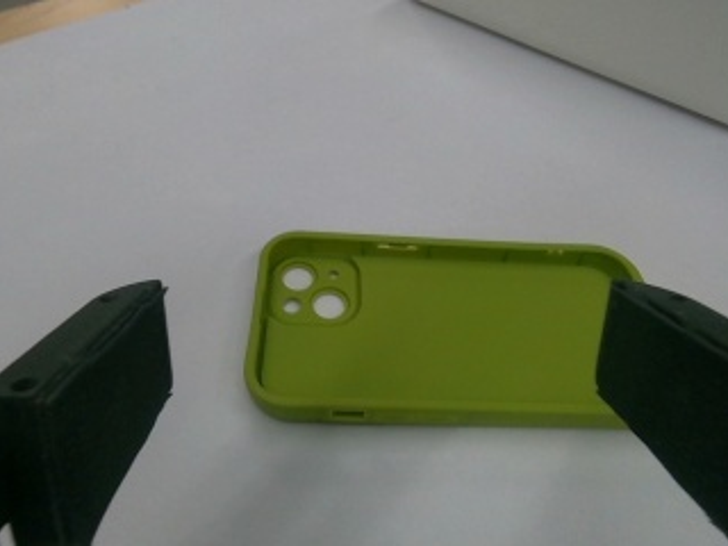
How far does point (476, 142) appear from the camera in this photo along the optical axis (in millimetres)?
274

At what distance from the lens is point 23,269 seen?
0.191 m

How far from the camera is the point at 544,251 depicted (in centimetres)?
21.6

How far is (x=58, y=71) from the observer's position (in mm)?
282

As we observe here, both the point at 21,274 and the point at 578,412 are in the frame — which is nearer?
the point at 578,412

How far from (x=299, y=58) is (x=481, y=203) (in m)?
0.161

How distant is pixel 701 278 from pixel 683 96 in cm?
13.9

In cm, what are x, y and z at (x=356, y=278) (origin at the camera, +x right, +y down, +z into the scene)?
(-0.4, 0.2, 20.3)

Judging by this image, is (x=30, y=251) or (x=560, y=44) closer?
(x=30, y=251)

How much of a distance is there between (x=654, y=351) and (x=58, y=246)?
0.212m

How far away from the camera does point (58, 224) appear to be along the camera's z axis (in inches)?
8.16

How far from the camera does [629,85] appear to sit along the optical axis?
32.0 cm

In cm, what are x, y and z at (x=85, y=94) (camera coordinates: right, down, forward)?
(-15.8, -10.2, 26.9)

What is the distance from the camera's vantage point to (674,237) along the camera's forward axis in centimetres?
24.0

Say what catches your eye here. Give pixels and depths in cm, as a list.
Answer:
- case (442, 335): 19.0 cm

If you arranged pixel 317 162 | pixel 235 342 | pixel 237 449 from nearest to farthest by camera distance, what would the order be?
pixel 237 449
pixel 235 342
pixel 317 162

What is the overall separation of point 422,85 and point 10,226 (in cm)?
23.5

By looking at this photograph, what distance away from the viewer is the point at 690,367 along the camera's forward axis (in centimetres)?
7.8
